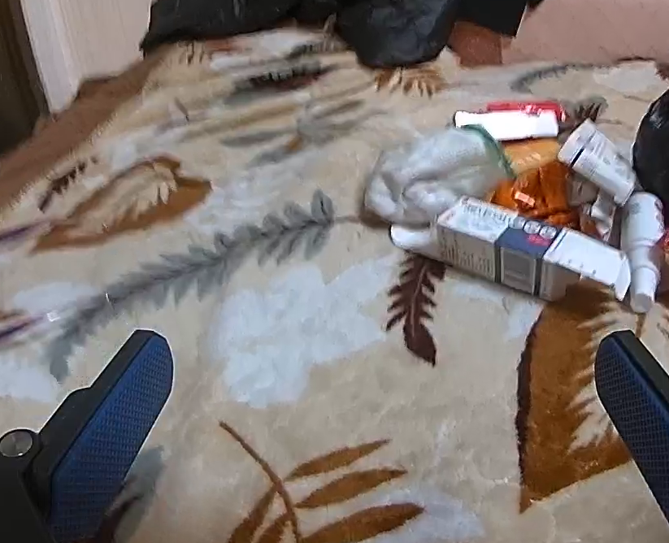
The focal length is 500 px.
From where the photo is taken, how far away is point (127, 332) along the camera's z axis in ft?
0.929

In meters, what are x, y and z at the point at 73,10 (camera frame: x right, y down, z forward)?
(-0.625, -0.566, 0.928)

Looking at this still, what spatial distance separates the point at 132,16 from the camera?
3.075 feet

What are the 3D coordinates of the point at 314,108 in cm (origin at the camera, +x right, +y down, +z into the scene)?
(-2.3, -17.6, 52.5)

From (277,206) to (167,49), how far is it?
1.574 ft

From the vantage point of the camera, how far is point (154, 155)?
459 millimetres

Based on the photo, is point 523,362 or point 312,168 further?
point 312,168

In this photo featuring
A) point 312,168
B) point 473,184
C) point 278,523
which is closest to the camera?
point 278,523

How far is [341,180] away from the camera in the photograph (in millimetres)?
367

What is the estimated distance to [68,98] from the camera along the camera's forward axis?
1042 mm

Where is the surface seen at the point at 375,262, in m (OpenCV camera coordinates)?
(0.025, -0.006, 0.313)

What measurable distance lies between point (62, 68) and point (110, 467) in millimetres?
1208

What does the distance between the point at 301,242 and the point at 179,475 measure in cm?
17.6

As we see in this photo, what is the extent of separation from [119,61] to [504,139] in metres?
0.978

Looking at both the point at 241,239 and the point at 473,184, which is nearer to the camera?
the point at 473,184

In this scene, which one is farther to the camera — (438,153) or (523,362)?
(438,153)

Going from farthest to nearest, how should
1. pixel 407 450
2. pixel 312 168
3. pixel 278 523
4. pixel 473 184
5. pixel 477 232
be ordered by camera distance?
1. pixel 312 168
2. pixel 473 184
3. pixel 477 232
4. pixel 407 450
5. pixel 278 523

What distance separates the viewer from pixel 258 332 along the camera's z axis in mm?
270

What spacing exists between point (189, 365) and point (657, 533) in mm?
233

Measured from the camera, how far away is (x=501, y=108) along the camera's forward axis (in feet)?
1.280

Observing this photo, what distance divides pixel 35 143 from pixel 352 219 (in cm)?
45.6

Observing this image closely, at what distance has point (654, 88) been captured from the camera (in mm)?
500

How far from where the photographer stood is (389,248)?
0.322 metres
